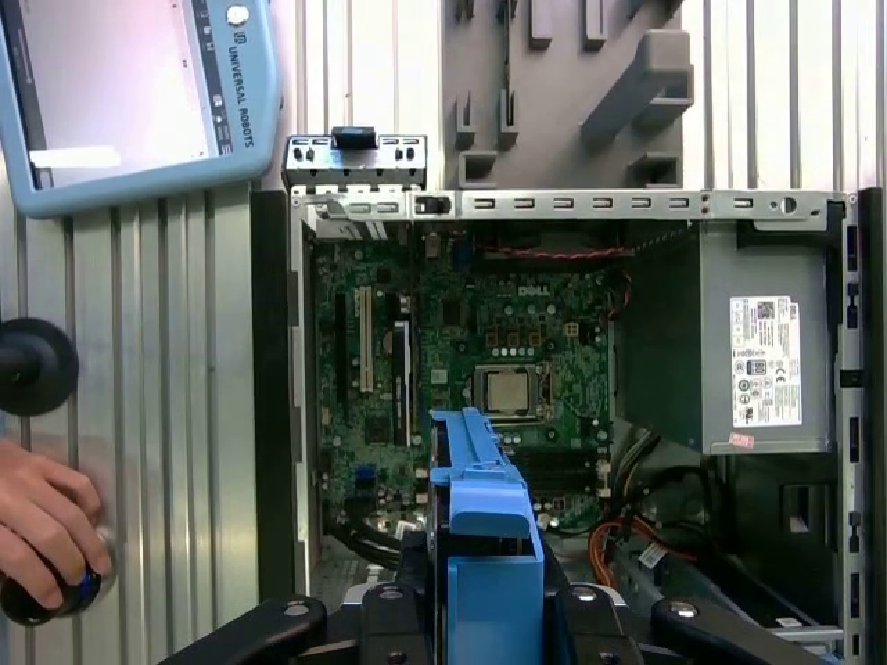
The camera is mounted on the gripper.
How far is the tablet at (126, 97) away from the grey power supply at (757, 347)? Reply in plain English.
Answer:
About 49.6 cm, straight-line.
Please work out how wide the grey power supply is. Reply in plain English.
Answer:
I'd estimate 14.6 cm.
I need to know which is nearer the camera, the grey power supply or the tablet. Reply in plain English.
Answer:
That would be the grey power supply.
